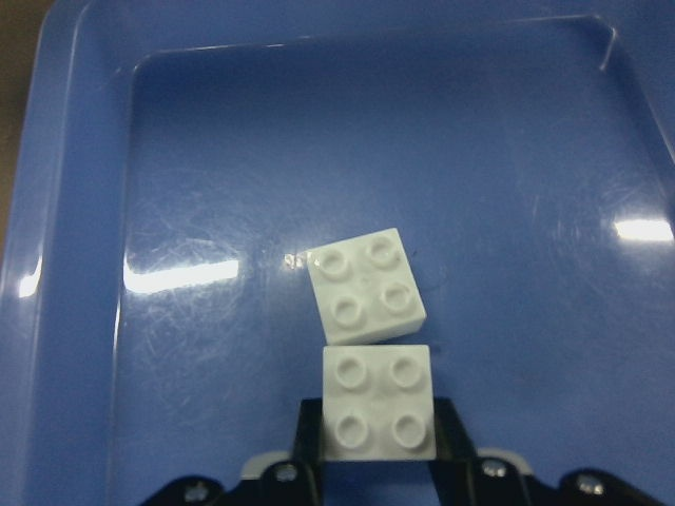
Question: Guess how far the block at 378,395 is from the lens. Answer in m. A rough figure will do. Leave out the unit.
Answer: 0.15

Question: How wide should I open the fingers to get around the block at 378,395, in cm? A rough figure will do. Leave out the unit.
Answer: 3

